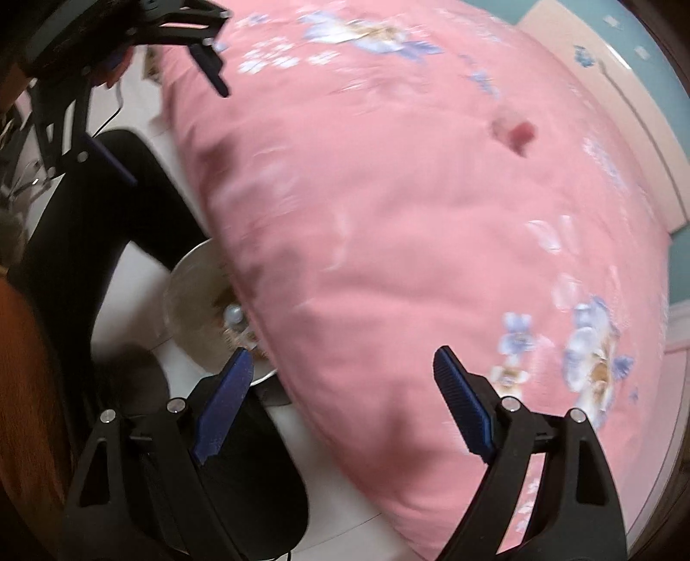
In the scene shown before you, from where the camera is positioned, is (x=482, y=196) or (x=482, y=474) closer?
(x=482, y=474)

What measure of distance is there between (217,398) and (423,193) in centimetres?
20.3

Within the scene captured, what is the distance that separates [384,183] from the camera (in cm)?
19.6

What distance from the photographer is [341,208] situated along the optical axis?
0.185m

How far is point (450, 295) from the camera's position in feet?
0.611

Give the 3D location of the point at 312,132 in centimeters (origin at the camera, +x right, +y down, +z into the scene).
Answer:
(-2.5, -12.6, 19.7)

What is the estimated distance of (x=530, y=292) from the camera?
0.201m

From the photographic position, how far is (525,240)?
0.219 metres

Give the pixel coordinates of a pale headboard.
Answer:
[616,108]

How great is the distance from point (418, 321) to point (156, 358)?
74.2 centimetres

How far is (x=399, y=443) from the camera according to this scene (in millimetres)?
168

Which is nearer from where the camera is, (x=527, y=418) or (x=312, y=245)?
(x=527, y=418)

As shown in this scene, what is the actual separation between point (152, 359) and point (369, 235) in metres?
0.723

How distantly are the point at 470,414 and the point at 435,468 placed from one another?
13.5 centimetres

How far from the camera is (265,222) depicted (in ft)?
0.643

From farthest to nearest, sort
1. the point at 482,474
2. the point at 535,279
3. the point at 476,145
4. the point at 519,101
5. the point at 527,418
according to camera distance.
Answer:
the point at 519,101, the point at 476,145, the point at 535,279, the point at 482,474, the point at 527,418

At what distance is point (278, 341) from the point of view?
0.736ft

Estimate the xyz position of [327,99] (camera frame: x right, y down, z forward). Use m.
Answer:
(-0.014, -0.176, 0.211)
